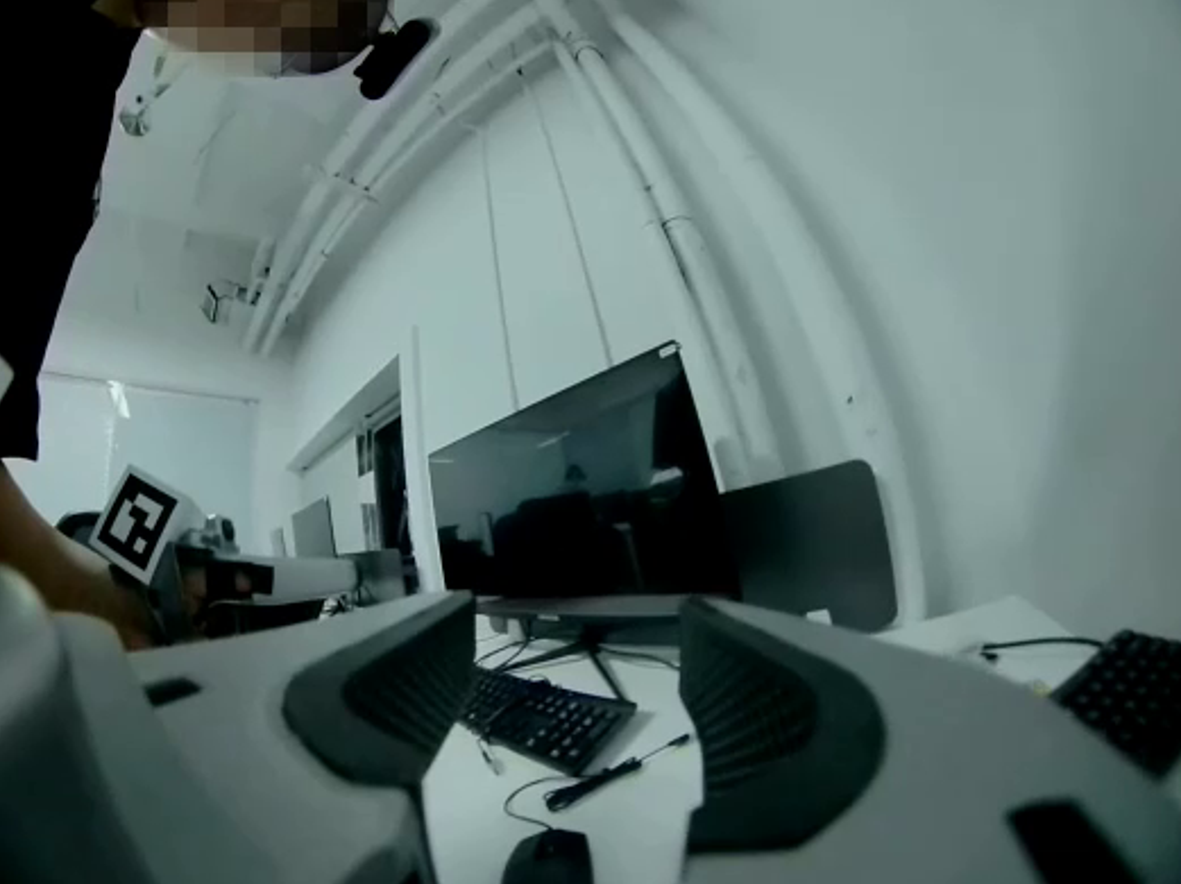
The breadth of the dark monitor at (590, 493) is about 315 mm.
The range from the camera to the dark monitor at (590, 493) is 501 mm.
